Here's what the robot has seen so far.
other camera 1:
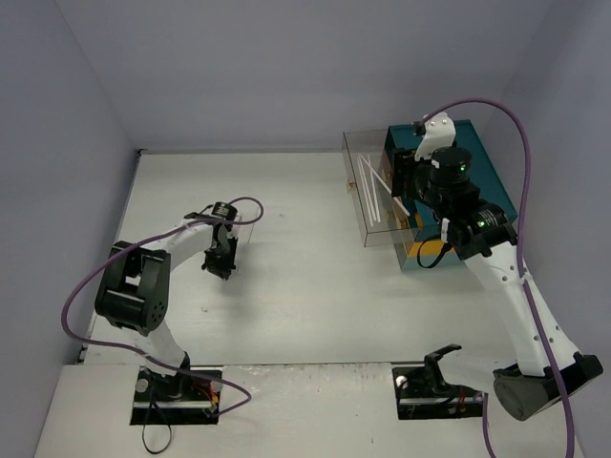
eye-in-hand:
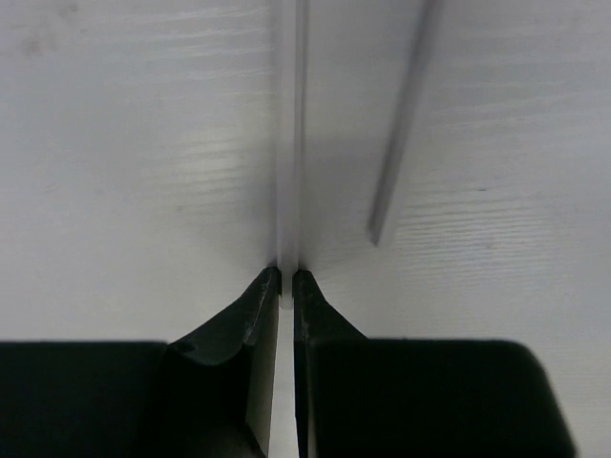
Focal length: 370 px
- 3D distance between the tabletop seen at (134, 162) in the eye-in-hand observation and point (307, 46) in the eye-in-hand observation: 65 mm
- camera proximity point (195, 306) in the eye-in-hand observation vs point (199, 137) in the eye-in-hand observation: point (199, 137) in the eye-in-hand observation
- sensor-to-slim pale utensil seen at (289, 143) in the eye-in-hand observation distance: 114 mm
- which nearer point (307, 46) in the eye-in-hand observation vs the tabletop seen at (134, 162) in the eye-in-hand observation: point (307, 46) in the eye-in-hand observation
